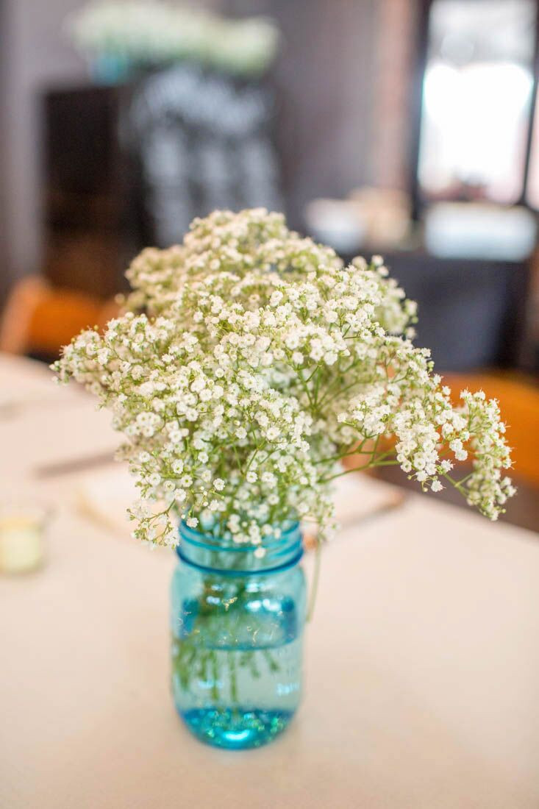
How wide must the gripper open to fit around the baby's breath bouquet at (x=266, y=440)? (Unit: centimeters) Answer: around 26.5 centimeters
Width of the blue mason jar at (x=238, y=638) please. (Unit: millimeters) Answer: around 78 millimeters
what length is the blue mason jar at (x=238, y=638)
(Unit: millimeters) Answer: around 121 millimeters
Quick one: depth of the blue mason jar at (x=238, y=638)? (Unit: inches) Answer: around 26.7 inches
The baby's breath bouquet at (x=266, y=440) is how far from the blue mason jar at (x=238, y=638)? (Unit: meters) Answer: around 0.131 meters
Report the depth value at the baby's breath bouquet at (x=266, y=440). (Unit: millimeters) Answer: around 625 millimeters
